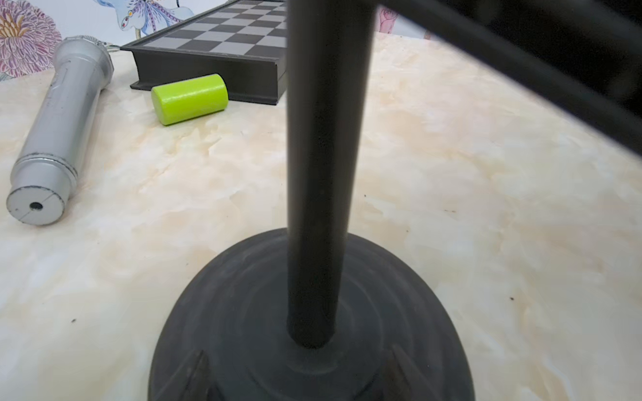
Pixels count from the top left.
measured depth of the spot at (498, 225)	19.6 centimeters
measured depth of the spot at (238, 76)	29.8 centimeters
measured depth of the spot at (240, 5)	49.7 centimeters
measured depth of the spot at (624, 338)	14.8 centimeters
